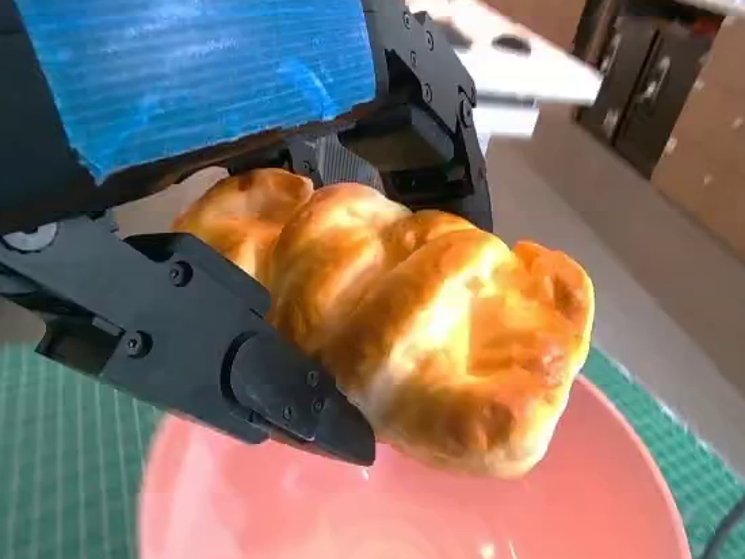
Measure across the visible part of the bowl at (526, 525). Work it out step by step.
Real size ≈ 19.0 cm
Opposite edges: (144, 478), (663, 478)
Size in pixels = 663 - 144 = 519 px
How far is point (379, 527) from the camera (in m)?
0.251
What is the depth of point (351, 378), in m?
0.103
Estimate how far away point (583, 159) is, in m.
2.751
